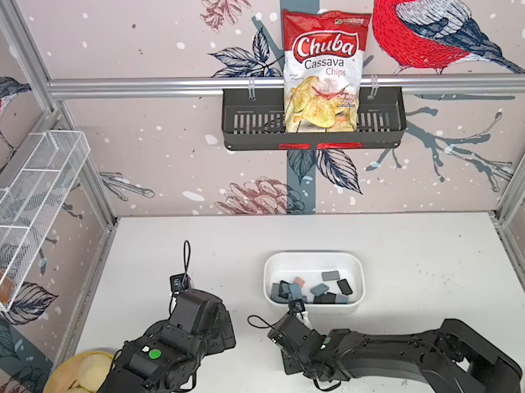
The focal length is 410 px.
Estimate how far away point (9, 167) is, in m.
0.831
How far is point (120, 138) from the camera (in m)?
1.090
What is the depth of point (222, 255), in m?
1.150
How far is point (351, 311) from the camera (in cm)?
100.6
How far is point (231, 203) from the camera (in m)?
1.252
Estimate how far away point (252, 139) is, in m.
0.941
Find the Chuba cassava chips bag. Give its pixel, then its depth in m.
(322, 86), 0.867 m
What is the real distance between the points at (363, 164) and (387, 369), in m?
0.720
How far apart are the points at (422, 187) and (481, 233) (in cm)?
21.3
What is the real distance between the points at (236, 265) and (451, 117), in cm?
68.1
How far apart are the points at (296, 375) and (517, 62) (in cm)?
85.9
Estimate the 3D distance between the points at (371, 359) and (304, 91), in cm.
57.1
